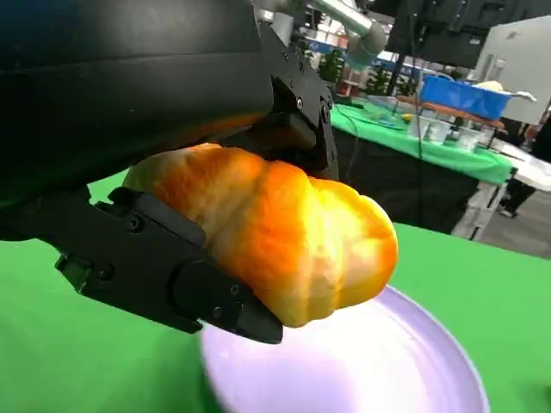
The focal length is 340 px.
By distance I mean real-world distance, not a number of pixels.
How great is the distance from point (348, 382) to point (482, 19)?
2.55 meters

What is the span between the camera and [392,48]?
8.130 ft

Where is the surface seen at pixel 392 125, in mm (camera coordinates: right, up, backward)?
(346, 257, -1047)

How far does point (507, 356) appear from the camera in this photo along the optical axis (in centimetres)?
30.5

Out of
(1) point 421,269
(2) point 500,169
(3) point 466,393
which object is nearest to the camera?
(3) point 466,393

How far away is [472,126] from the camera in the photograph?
39.78 inches

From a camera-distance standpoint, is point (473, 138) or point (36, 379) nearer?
point (36, 379)

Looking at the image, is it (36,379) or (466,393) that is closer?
(36,379)

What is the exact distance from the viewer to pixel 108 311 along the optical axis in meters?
0.25

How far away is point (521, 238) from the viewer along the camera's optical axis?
8.795 feet

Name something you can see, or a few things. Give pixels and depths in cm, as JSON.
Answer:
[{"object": "white panel", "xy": [521, 64], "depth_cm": 129.6}, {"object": "blue tub", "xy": [461, 95], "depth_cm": 97.5}]

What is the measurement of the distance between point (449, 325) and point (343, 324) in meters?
0.12

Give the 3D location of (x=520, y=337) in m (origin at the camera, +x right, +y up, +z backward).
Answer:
(0.241, -0.131, -0.336)

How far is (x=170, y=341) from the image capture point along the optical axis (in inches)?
9.31

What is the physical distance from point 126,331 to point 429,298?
0.30 meters

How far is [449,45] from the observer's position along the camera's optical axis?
2.23m

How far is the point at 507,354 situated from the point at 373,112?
1.03 meters

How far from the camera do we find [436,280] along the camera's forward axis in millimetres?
407
